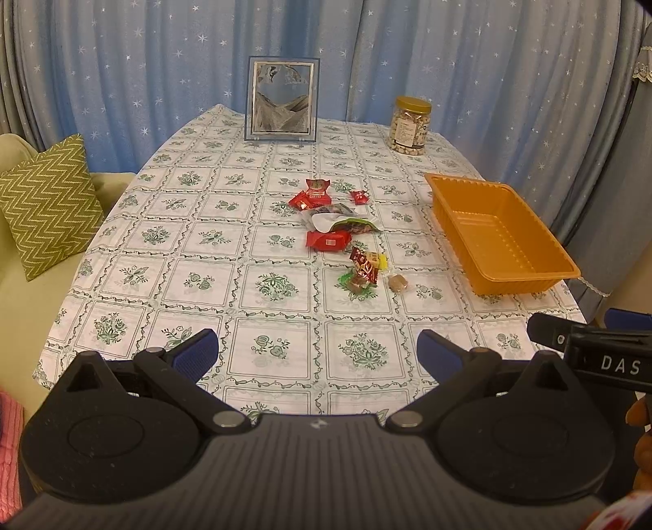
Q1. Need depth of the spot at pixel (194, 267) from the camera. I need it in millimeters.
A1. approximately 386 millimeters

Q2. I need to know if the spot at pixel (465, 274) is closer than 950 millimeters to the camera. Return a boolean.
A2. true

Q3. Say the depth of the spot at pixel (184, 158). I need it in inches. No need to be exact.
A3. approximately 24 inches

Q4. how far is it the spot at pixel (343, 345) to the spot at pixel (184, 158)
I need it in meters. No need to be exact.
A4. approximately 0.54 meters

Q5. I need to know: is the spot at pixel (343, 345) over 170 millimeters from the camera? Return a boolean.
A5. true

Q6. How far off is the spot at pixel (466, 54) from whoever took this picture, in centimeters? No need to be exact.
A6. approximately 79 centimeters

